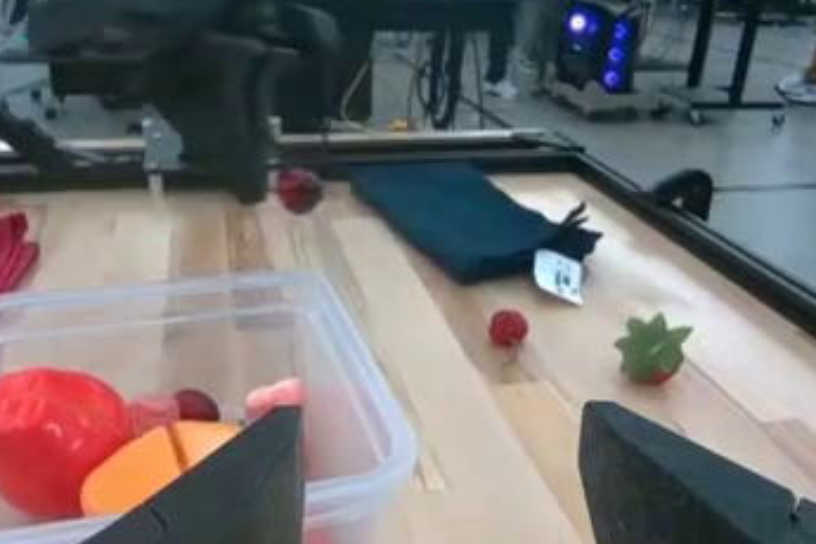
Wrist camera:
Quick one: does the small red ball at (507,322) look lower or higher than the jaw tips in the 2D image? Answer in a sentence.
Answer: The small red ball at (507,322) is higher in the 2D image.
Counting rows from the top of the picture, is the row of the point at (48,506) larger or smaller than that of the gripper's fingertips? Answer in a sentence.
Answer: The row number is larger for the point at (48,506).
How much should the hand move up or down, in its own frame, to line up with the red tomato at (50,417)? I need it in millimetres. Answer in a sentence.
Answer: The up/down move of the end effector in its own frame that lines it up with the red tomato at (50,417) is 91 mm down.
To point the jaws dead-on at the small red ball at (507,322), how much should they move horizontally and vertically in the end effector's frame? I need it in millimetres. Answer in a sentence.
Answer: It's 70 mm to the right and 120 mm down in the gripper's frame.
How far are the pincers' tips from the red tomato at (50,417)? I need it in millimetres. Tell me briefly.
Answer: Close to 231 mm.
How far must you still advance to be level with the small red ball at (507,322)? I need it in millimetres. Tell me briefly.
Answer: Roughly 332 mm.
